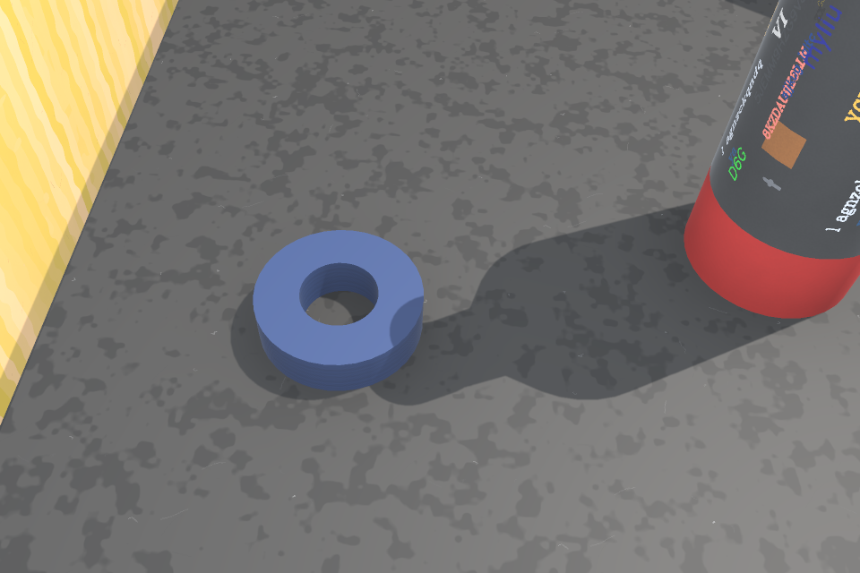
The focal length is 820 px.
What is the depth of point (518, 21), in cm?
48.5
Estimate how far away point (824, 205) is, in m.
0.303
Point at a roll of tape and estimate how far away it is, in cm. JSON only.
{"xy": [343, 346], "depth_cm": 31.7}
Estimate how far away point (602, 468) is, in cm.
30.9
